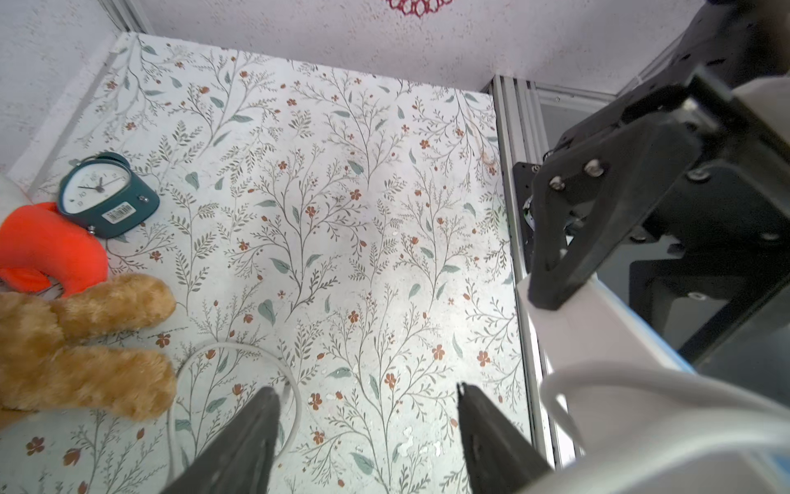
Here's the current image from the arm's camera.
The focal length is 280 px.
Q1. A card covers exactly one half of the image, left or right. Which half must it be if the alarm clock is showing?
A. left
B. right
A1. B

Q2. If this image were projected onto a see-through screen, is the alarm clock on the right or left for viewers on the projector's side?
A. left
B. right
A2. A

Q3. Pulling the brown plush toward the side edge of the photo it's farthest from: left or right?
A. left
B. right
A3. B

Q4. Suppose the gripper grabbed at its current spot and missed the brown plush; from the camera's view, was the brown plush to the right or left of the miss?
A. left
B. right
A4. A

